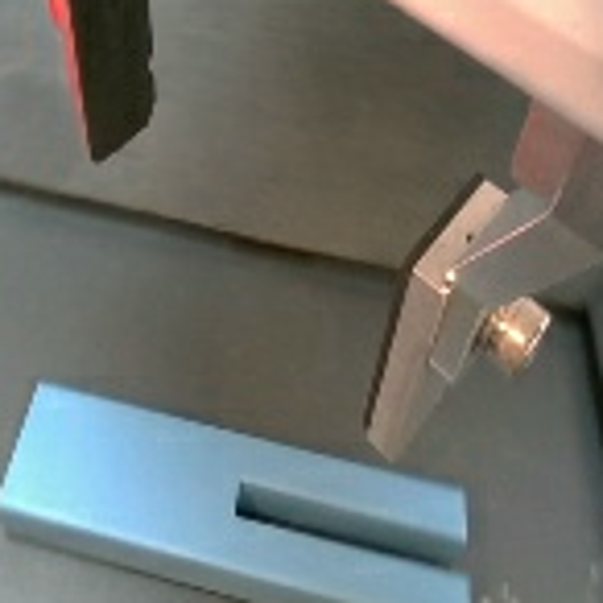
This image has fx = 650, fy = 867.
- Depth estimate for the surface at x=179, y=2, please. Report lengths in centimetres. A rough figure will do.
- Depth: 28 cm.
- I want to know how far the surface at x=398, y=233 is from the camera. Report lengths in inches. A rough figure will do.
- Its depth is about 11 in.
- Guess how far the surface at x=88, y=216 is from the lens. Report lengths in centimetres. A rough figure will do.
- Roughly 29 cm from the viewpoint.
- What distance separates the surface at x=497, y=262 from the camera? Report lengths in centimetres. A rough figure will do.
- Roughly 10 cm.
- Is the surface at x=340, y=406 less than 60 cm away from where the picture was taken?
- Yes
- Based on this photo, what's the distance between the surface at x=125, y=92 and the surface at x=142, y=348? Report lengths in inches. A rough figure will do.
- I get 5 in.
